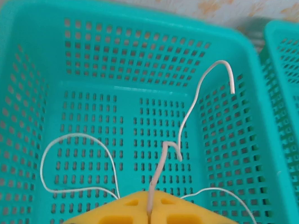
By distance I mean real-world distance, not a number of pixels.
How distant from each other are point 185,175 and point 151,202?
0.218 metres

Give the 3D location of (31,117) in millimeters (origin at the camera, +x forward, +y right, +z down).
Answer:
(217, -118, 6)

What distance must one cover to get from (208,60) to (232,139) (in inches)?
4.03

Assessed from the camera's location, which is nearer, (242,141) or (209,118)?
(242,141)

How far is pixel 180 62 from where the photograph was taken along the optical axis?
0.935 ft

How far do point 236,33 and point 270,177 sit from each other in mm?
164

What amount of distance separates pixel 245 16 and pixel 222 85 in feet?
0.417

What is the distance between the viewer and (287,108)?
239mm

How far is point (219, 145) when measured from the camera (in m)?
0.269

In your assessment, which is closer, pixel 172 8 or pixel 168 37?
pixel 168 37

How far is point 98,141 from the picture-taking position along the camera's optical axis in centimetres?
26.4

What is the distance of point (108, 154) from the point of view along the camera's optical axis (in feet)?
0.861

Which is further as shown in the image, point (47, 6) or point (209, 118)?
point (209, 118)

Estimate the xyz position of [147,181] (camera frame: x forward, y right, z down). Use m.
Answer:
(0.265, -0.002, 0.085)

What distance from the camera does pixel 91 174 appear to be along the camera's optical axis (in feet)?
0.820

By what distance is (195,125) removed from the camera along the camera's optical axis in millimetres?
312

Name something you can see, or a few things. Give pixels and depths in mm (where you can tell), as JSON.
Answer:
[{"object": "teal basket", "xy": [20, 69], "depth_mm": 197}, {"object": "cream-white cable", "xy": [186, 119]}]

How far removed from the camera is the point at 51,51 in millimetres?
241
